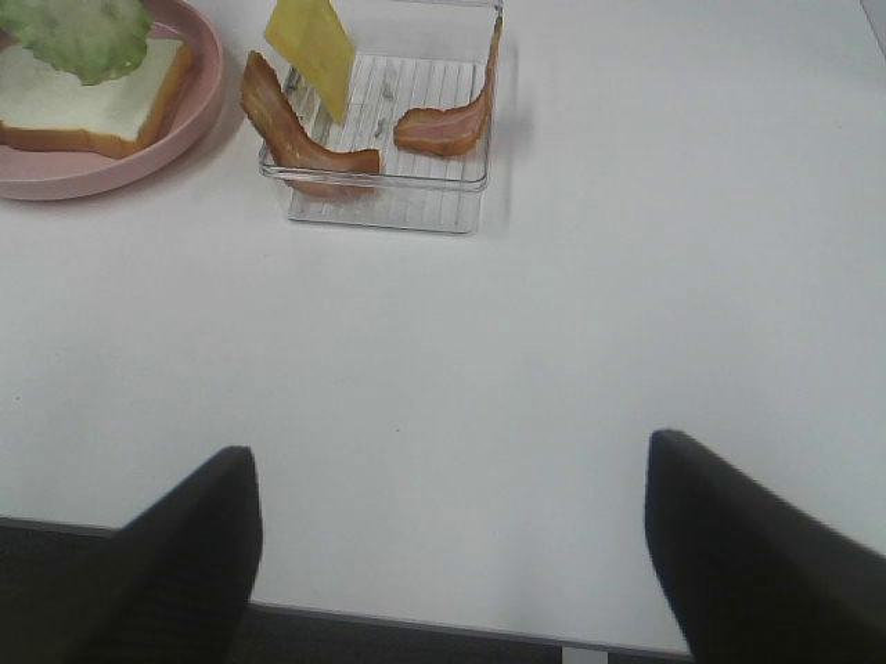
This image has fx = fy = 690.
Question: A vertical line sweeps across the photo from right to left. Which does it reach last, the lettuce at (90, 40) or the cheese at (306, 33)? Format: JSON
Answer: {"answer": "the lettuce"}

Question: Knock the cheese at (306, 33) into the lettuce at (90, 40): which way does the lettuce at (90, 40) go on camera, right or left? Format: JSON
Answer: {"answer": "left"}

